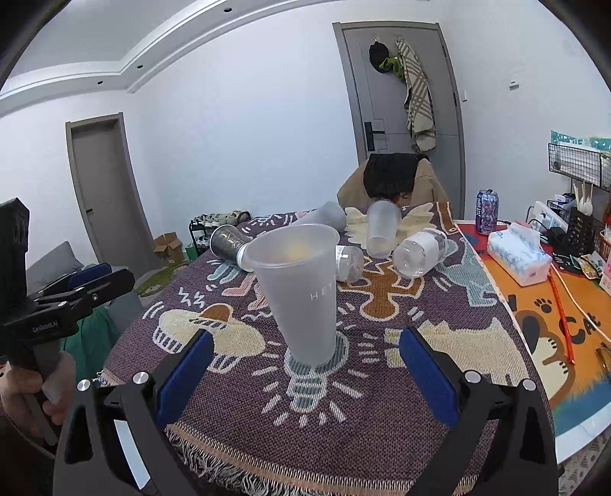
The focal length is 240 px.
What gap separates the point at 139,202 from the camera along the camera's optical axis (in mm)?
2268

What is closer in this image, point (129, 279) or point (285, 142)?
point (129, 279)

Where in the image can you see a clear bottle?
(420, 252)

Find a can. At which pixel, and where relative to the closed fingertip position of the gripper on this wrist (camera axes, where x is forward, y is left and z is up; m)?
[487,212], offset (0.319, -0.454, 0.160)

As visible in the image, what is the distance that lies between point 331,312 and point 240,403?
146mm

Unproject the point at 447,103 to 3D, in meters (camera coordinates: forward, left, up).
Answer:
(1.248, -1.089, 1.215)

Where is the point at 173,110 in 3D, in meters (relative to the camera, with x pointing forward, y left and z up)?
(1.731, 1.335, 1.526)

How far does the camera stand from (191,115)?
174.3 cm

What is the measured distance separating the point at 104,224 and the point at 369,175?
2600 millimetres

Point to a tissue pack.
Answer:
(519, 258)

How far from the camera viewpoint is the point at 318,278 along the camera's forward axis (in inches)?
7.68

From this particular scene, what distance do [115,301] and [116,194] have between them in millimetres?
1540

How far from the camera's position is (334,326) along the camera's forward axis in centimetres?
24.4

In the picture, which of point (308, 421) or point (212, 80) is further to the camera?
point (212, 80)

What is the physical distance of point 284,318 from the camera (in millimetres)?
218

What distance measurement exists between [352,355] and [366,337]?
0.034 meters

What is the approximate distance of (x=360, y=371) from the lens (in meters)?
0.240

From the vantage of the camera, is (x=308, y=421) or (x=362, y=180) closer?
(x=308, y=421)

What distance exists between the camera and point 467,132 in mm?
1246

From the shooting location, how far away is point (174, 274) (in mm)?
2341
